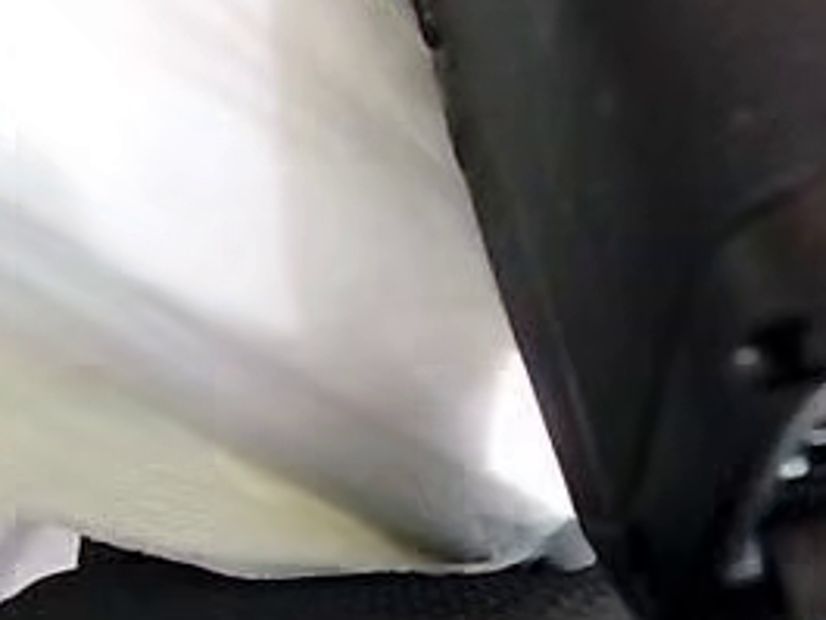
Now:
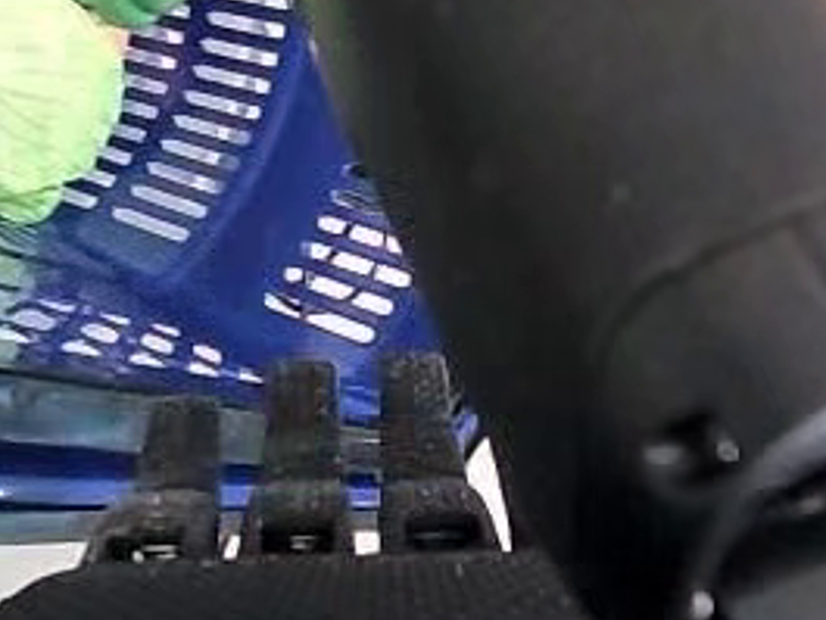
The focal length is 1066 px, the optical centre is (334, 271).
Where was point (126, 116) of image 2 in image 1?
hidden
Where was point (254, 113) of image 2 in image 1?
hidden
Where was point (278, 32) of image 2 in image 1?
out of view
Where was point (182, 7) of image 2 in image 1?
out of view
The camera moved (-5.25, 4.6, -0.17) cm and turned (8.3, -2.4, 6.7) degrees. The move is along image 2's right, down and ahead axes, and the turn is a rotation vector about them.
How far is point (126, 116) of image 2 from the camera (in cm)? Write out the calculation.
In image 1: hidden, so can't triangulate
Depth ≈ 49.9 cm
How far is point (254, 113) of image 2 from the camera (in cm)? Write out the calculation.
In image 1: hidden, so can't triangulate
Depth ≈ 48.7 cm
